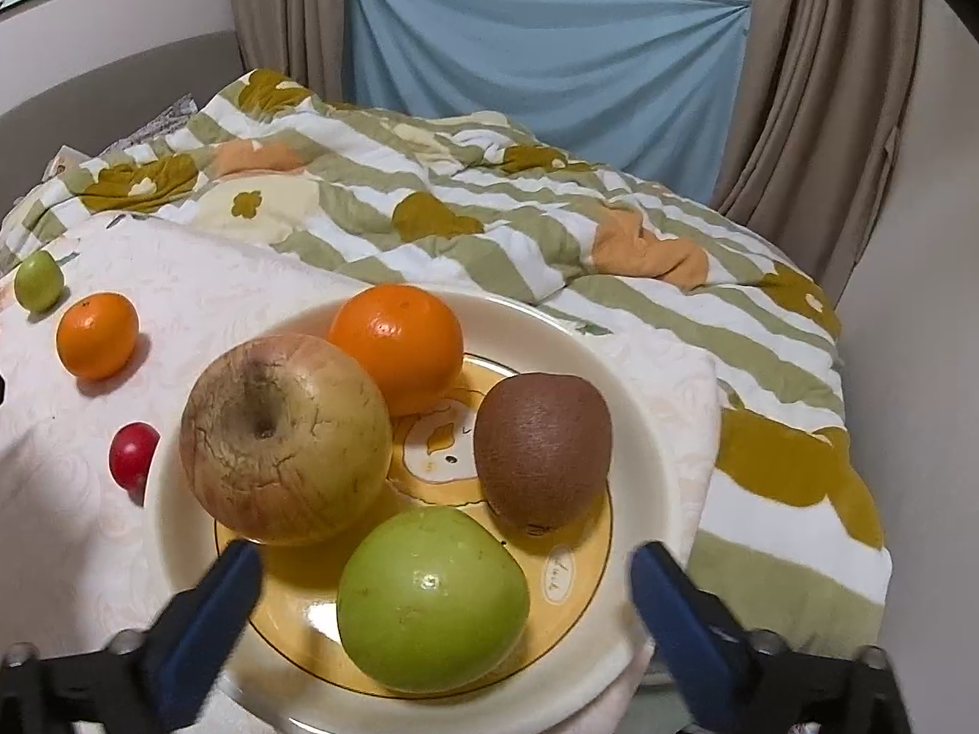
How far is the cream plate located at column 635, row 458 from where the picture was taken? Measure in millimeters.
I'd estimate 168mm.

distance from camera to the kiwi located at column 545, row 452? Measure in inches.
Its depth is about 5.9in.

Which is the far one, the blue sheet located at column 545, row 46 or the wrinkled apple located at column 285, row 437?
Looks like the blue sheet.

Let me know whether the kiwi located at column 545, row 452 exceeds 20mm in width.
yes

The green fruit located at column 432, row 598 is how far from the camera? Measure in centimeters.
Roughly 10.5cm from the viewpoint.

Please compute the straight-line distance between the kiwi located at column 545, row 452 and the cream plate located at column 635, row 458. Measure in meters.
Close to 0.046m.

